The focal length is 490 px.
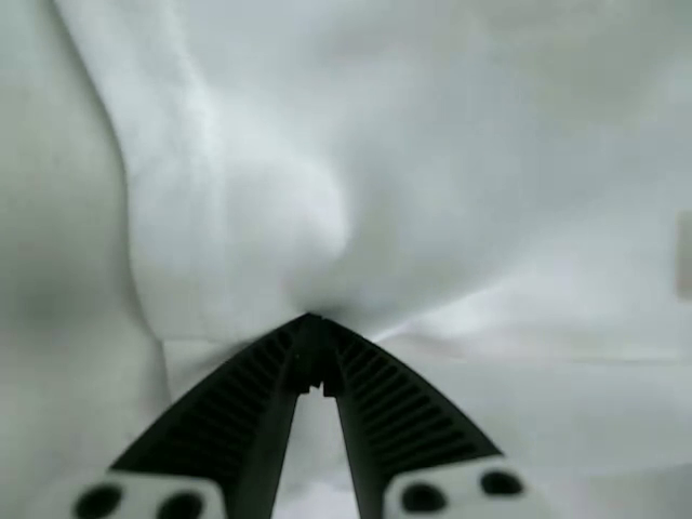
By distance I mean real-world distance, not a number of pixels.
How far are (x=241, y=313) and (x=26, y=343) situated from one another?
2.09 inches

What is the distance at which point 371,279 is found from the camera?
14.1 cm

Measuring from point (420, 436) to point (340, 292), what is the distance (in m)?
0.05

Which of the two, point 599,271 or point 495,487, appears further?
point 599,271

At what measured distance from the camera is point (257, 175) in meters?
0.13

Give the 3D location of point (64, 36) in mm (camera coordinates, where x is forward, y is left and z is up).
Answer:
(98, 56, 45)

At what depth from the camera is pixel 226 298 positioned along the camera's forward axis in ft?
0.46

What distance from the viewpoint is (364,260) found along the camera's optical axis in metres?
0.14

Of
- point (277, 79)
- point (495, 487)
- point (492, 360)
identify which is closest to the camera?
point (495, 487)

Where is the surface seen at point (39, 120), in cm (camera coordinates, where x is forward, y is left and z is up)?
(10.3, 6.4, 2.9)

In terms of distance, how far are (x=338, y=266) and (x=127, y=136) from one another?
0.207 feet

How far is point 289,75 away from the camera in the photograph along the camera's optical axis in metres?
0.12

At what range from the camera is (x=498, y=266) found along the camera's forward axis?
0.473 feet

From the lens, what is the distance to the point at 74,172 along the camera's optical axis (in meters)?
0.11

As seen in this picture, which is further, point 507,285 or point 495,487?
point 507,285

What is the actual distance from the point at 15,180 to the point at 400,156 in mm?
90

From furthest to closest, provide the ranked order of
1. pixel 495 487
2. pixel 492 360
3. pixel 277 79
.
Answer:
1. pixel 492 360
2. pixel 277 79
3. pixel 495 487

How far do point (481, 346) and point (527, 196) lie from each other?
0.167ft

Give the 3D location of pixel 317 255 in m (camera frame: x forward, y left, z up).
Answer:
(0.136, 0.008, 0.001)

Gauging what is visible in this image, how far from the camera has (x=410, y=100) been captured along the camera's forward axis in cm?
12.1

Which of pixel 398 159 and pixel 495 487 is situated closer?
pixel 495 487

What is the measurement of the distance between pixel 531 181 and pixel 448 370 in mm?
66

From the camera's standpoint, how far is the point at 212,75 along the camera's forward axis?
116mm
